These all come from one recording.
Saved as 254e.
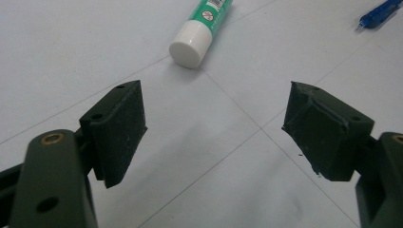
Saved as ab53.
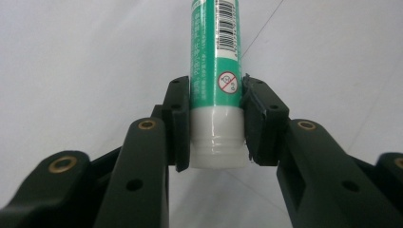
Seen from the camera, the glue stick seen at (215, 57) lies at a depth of 8.5cm.
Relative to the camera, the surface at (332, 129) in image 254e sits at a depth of 7.4cm.
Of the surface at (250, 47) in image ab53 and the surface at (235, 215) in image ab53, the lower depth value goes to the surface at (235, 215) in image ab53.
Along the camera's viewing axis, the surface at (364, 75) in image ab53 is 14.4cm out.
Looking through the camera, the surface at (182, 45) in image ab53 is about 15.6cm away.
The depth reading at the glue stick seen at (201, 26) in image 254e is 15.3cm.
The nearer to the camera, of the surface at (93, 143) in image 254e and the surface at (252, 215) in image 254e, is the surface at (93, 143) in image 254e.
